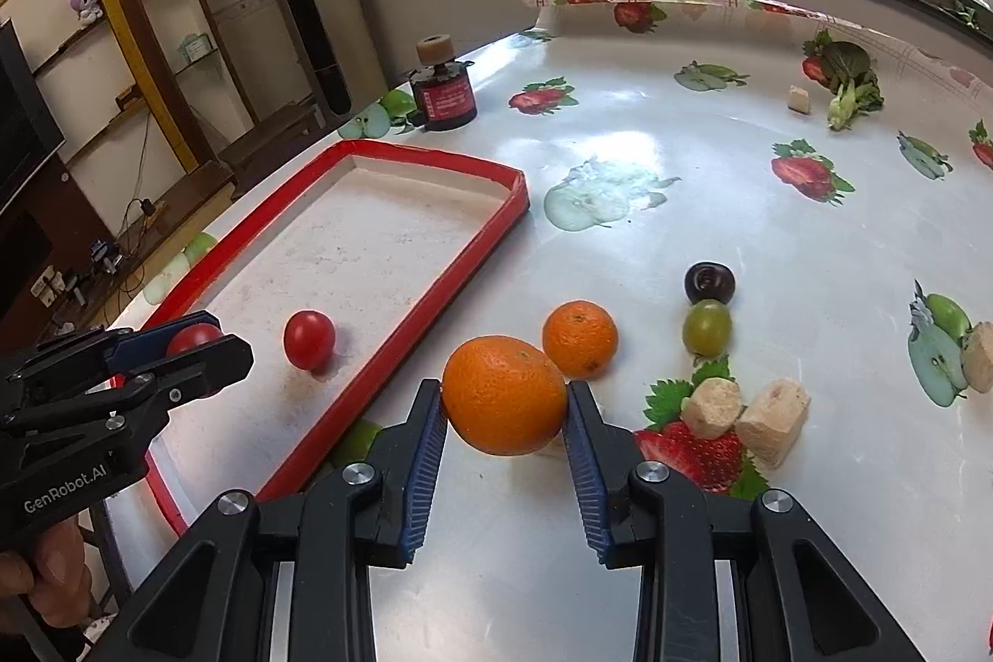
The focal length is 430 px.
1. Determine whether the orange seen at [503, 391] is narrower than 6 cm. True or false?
true
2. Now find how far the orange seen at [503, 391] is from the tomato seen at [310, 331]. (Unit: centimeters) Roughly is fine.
15 cm
